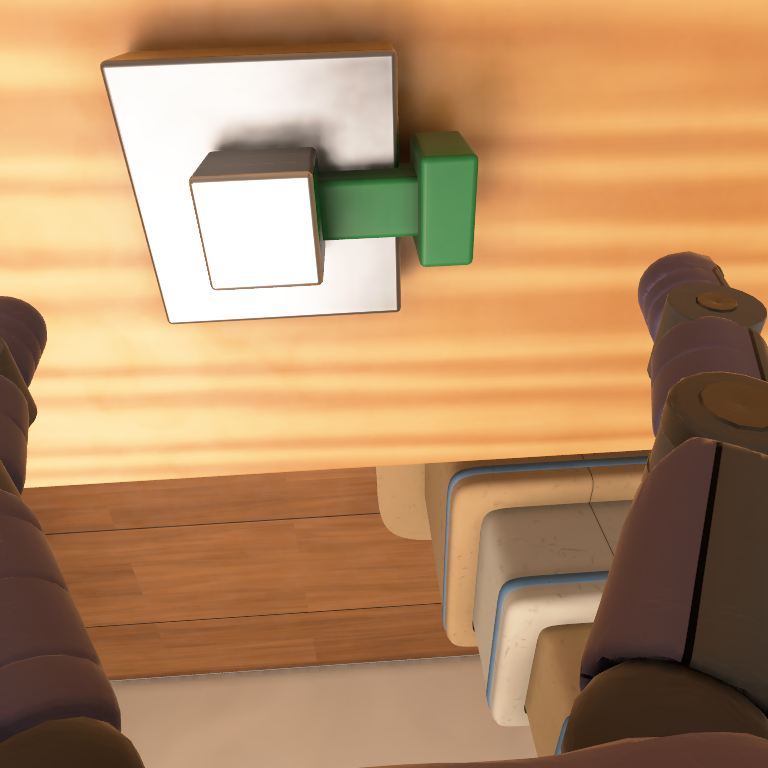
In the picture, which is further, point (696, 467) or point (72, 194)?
point (72, 194)

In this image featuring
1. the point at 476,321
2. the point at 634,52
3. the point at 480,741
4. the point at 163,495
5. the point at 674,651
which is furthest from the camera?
the point at 480,741

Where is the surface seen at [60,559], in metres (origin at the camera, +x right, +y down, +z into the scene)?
(-0.774, 0.420, 1.430)

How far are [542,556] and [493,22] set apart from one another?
0.569 metres

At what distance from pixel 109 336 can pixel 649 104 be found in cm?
23.6

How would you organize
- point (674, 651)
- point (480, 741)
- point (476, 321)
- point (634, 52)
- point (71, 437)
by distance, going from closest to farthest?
point (674, 651) → point (634, 52) → point (476, 321) → point (71, 437) → point (480, 741)

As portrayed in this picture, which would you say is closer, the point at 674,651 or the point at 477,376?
the point at 674,651

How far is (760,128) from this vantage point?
22.7 centimetres

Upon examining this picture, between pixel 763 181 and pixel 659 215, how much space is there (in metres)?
0.041

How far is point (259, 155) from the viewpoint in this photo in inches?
7.40

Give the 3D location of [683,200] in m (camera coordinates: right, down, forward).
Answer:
(0.121, -0.074, 0.241)

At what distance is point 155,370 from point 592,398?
209mm

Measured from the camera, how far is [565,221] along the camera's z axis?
0.799ft

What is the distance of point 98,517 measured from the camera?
135.8cm

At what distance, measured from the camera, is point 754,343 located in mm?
102

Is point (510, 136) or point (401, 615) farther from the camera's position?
point (401, 615)

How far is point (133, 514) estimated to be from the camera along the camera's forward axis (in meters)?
1.359

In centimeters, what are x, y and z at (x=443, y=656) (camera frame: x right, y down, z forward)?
(17.5, 80.1, 175.6)

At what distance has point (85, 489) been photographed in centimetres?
130.8

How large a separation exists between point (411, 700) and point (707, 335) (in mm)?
1789

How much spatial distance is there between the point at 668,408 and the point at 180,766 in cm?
183.7

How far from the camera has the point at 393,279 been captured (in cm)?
22.3

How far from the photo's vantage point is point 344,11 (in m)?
0.198
